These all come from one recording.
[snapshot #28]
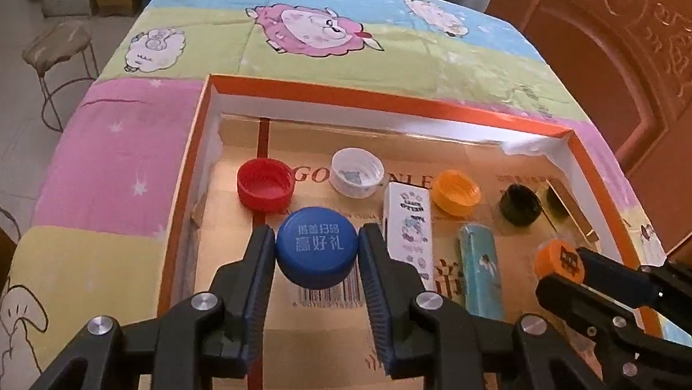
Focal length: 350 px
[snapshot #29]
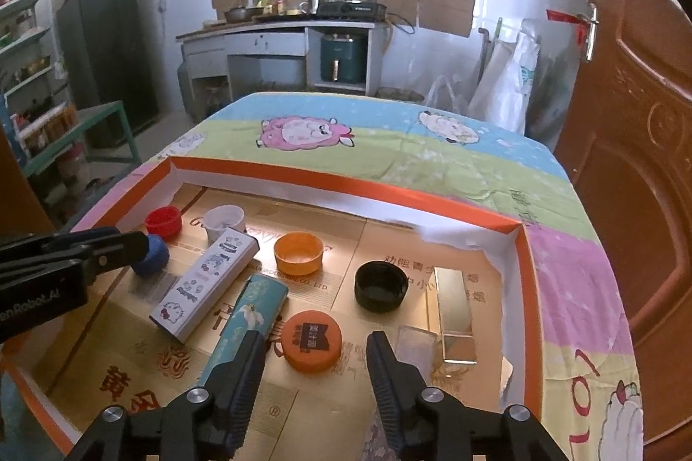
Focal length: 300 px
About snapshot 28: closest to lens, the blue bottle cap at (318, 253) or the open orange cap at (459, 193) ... The blue bottle cap.
